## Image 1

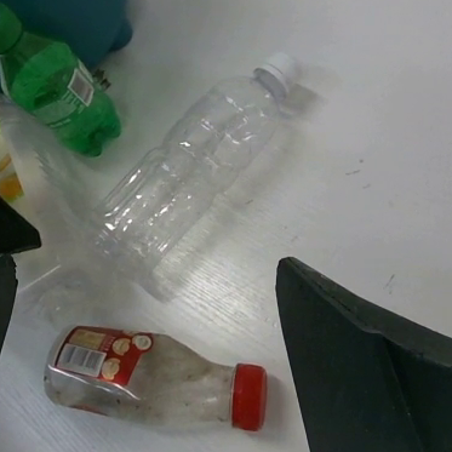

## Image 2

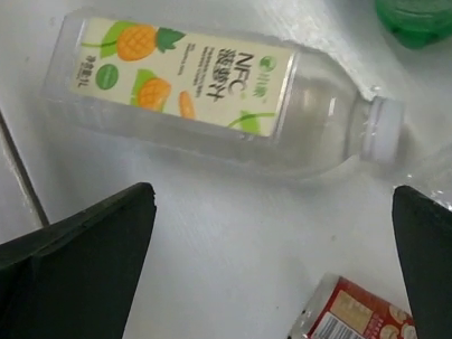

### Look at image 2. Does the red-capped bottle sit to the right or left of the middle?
right

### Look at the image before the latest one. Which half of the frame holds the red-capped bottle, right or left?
left

